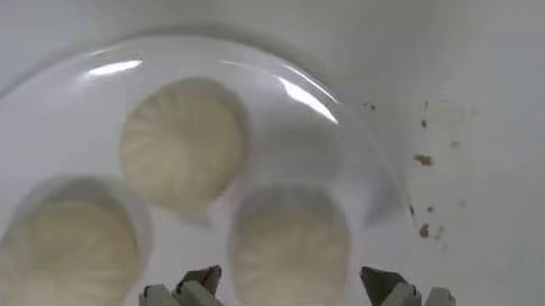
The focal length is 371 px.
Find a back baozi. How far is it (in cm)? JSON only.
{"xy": [288, 243], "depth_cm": 26.4}
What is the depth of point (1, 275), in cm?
22.5
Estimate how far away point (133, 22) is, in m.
0.259
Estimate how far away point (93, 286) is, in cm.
23.6
